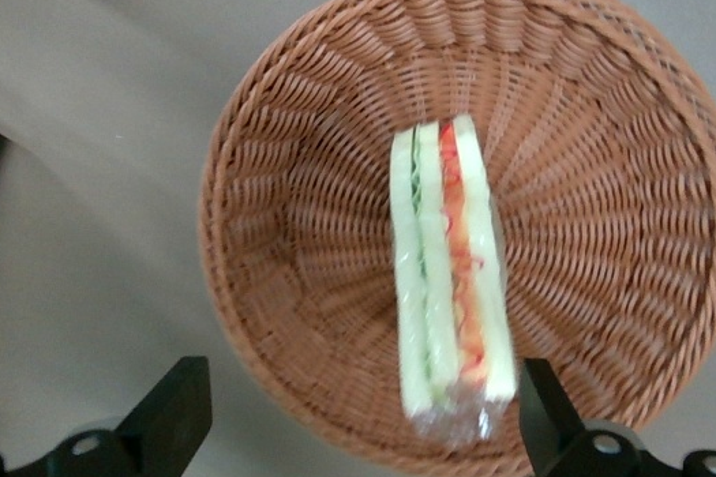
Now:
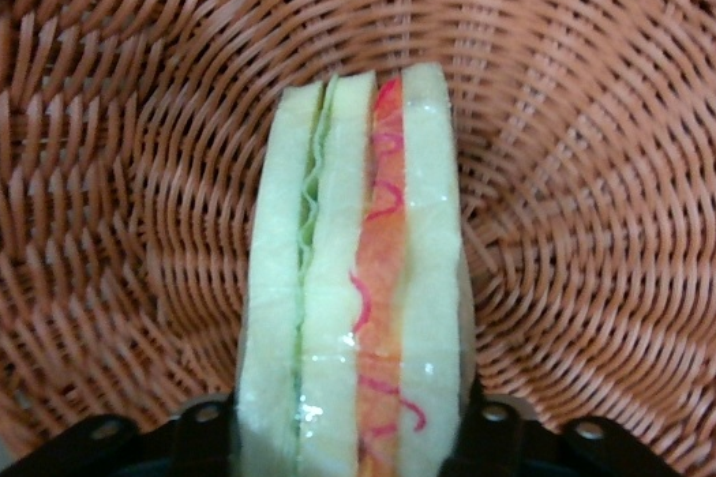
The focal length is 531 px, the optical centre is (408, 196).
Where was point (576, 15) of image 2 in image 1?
[509, 96]
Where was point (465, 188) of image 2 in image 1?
hidden
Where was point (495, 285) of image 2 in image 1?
hidden
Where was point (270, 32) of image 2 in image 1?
[353, 126]
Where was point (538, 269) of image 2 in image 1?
[515, 234]
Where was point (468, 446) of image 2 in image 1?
on the gripper
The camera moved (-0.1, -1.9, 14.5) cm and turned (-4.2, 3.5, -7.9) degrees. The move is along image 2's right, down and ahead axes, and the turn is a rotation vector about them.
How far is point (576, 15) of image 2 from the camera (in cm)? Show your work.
In image 1: (509, 96)
Lens distortion: small
Without the rotation = (509, 96) rotated by (4.2, -3.5, 7.9) degrees = (493, 69)
Shift in x = 493 - 576 = -83 px
Pixels from centre = 493 - 408 = 85 px
Depth = (focal length * move right - pixels from centre * move ahead) / shift = (531 * (-0.1) - 85 * 14.5) / (-83) = (-53.1 - 1232.5) / (-83) = -1285.6 / (-83) = 15.5 cm
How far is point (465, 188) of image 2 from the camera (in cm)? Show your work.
In image 1: hidden, so can't triangulate
Depth ~ 17.9 cm
